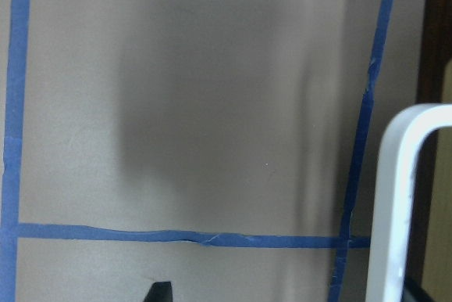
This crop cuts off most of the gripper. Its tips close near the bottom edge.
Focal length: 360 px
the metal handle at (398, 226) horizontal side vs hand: right
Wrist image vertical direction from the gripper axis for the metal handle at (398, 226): up
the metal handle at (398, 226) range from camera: 15.6 centimeters
